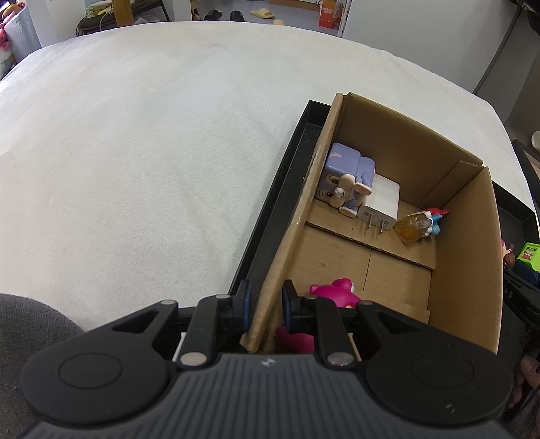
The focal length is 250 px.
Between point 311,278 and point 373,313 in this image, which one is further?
point 311,278

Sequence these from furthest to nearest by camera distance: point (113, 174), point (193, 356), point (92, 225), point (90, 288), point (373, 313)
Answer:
point (113, 174) → point (92, 225) → point (90, 288) → point (373, 313) → point (193, 356)

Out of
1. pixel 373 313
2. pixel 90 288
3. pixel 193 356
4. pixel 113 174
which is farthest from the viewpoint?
pixel 113 174

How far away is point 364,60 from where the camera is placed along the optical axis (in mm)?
421

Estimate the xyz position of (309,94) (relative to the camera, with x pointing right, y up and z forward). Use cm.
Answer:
(6.5, 19.5, 33.8)

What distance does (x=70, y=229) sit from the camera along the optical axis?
0.220 metres

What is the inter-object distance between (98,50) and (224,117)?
21.01 inches

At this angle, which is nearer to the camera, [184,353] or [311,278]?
[184,353]

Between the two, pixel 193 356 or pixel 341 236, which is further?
pixel 341 236

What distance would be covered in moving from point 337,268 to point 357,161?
9.6cm

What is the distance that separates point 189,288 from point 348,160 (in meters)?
0.176

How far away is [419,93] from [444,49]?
118.3 cm

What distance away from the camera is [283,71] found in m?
0.367

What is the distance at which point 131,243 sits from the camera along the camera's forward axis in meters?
0.219

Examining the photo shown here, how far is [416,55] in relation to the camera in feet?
3.457

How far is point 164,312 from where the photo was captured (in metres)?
0.084

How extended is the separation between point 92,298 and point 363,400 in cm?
23.9

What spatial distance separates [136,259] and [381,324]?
210mm

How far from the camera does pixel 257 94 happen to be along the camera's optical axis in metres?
0.330

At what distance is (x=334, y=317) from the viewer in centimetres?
8.4

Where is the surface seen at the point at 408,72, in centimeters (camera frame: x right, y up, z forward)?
(31.9, 34.4, 42.3)

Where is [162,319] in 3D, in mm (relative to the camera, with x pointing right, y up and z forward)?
(-36, -33, 79)

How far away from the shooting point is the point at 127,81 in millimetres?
349
